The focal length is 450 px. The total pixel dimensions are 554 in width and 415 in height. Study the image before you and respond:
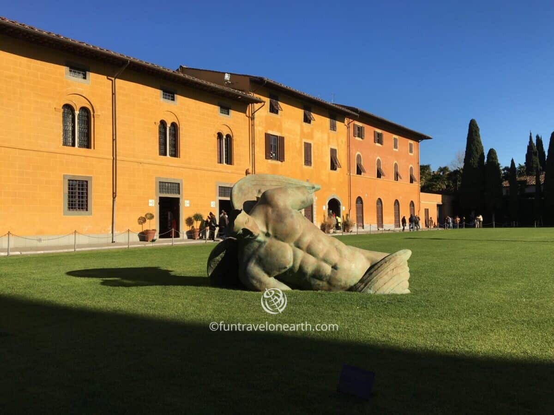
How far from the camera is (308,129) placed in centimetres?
3259

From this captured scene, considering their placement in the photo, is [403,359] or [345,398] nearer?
[345,398]

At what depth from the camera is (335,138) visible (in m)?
35.2

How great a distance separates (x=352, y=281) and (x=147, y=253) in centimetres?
1001

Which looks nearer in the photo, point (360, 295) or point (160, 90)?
point (360, 295)

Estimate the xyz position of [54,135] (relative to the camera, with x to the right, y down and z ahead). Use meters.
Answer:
(-9.51, -3.06, 19.41)

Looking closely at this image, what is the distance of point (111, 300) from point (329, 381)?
11.8ft

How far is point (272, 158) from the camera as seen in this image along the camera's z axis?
96.9 ft

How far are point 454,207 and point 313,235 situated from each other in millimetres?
52580

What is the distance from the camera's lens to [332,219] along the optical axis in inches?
1210

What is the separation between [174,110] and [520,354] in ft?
74.8

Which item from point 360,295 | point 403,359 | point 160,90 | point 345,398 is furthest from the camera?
point 160,90

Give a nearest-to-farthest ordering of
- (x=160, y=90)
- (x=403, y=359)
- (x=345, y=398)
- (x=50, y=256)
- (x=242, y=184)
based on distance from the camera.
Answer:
(x=345, y=398), (x=403, y=359), (x=242, y=184), (x=50, y=256), (x=160, y=90)

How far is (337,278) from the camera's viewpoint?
5.86 meters

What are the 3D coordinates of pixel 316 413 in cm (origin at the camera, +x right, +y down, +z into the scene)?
(22, 115, 253)

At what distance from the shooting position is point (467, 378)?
2.97 meters

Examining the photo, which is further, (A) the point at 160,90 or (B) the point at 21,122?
(A) the point at 160,90

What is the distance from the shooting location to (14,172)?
59.5 feet

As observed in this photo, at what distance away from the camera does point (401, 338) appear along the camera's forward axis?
3.88 metres

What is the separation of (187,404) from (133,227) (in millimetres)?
20483

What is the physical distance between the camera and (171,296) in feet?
19.4

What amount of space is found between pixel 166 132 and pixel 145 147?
5.73 ft

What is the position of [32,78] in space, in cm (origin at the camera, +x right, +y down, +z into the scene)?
(-1010, -535, 1878)
